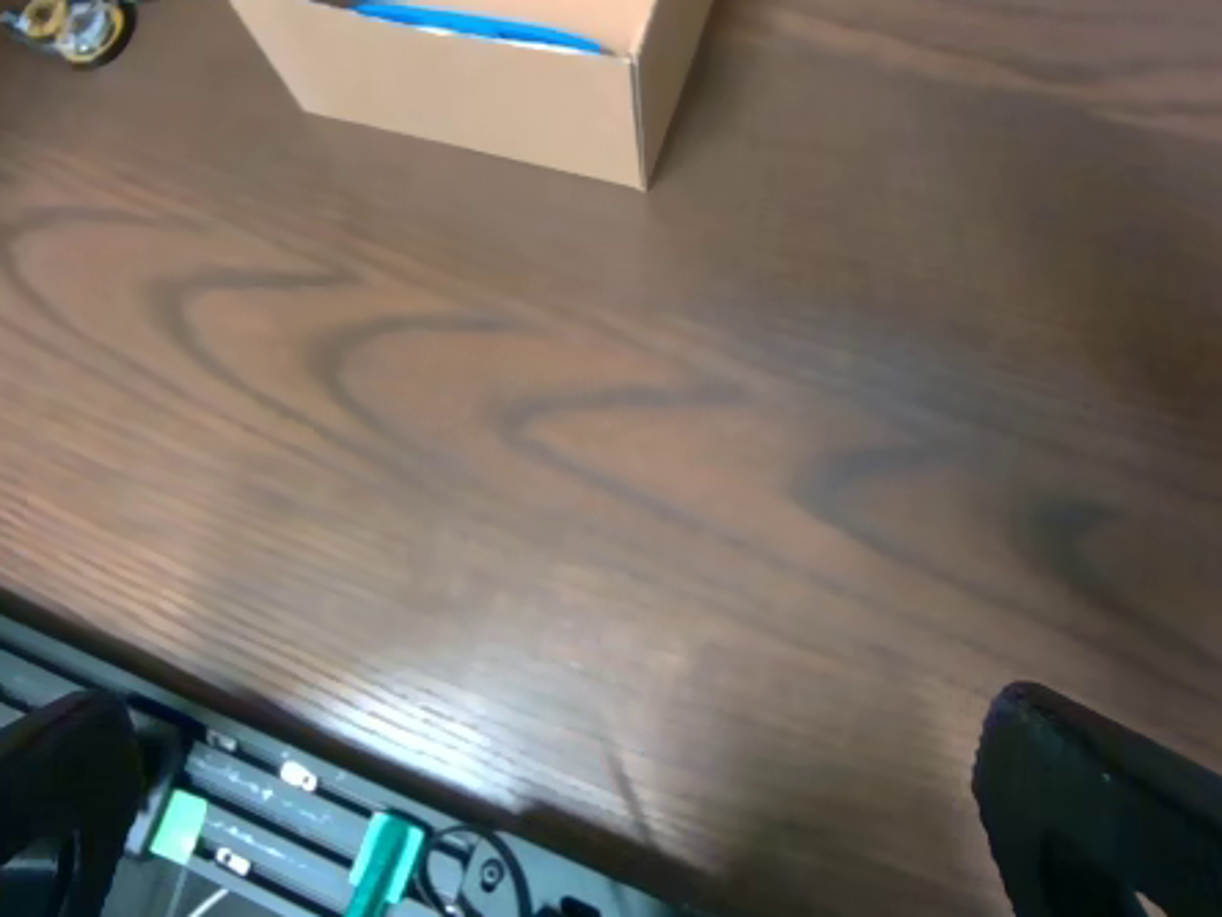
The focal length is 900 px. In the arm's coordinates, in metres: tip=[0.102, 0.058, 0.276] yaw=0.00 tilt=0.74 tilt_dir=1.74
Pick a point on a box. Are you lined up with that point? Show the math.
Box: pixel (551, 108)
Spot straight below the gripper: (654, 716)
Offset right in the picture ≈ -0.036 m
Offset up in the picture ≈ 0.254 m
Picture right, in the arm's axes = (cos(yaw), sin(yaw)) = (cos(0.00), sin(0.00)) = (1.000, 0.000)
Picture up, in the arm's axes = (-sin(yaw), cos(yaw)) = (0.000, 1.000)
Move = offset right × picture right + offset up × picture up = -0.036 × (1.000, 0.000) + 0.254 × (0.000, 1.000) = (-0.036, 0.254) m
Goal = tip + move = (0.102, 0.058) + (-0.036, 0.254) = (0.066, 0.312) m
Length of the move = √((-0.036)² + 0.254²) = 0.257 m
Lined up (within 0.02 m)? 0.257 ≥ 0.02, so no
